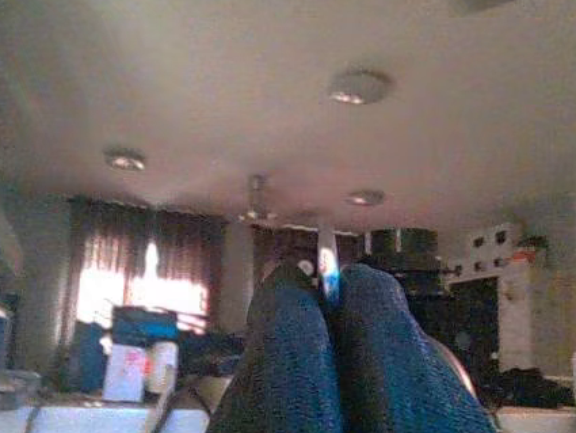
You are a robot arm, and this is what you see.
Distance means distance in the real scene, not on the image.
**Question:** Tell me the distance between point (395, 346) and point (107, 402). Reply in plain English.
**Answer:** Around 57.9 cm, point to point.

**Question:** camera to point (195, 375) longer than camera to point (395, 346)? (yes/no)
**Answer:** yes

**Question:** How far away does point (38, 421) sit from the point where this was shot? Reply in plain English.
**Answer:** Depth: 51.8 cm.

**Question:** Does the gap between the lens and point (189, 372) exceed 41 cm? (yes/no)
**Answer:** yes

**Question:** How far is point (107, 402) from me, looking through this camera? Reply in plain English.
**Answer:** Point (107, 402) sits about 57.6 cm away.

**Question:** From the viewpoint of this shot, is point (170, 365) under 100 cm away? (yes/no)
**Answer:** yes

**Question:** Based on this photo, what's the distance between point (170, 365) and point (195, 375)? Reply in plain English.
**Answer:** Looks like 4.6 cm.

